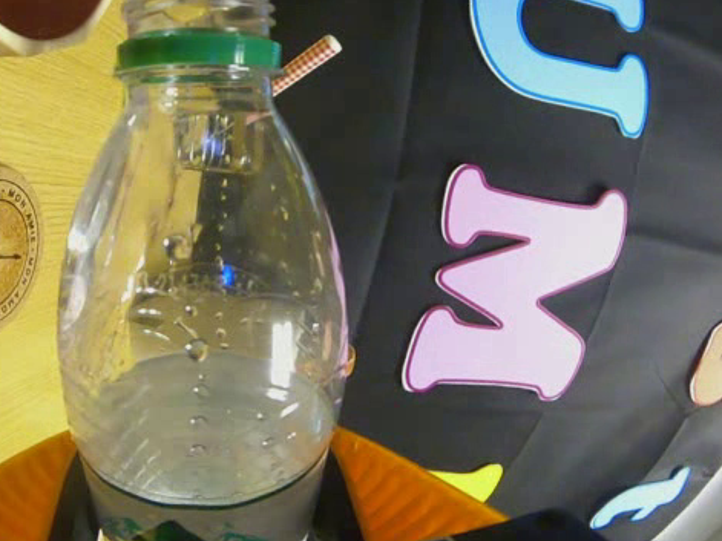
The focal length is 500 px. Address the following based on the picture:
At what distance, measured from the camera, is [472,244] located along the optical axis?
0.657 metres

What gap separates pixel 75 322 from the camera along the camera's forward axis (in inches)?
3.38

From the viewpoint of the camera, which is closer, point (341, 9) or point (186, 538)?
point (186, 538)

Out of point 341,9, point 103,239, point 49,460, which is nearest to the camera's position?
point 103,239

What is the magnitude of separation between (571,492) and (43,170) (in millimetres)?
1014

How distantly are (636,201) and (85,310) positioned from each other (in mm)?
745

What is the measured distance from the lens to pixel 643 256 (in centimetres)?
68.4

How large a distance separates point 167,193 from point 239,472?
65 millimetres

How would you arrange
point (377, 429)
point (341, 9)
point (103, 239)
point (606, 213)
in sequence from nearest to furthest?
1. point (103, 239)
2. point (341, 9)
3. point (606, 213)
4. point (377, 429)

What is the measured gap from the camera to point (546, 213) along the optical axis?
65.1 centimetres

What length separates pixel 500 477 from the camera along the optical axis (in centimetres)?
79.2

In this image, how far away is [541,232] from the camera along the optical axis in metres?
0.658

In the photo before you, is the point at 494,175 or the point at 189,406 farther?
the point at 494,175

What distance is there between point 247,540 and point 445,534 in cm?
4.4

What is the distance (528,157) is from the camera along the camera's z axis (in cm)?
62.7

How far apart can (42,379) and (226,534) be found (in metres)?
0.227

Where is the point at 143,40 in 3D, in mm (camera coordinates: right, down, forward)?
(-38, -48, 76)

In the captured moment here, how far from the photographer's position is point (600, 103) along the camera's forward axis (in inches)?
23.94

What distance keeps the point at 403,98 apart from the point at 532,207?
0.771 feet

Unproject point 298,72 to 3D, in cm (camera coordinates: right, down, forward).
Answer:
(-3.5, -14.4, 29.7)

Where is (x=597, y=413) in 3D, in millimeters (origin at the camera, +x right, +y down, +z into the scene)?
(422, 281, 767)

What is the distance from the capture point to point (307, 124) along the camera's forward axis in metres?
0.606

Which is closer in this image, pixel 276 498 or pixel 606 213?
pixel 276 498
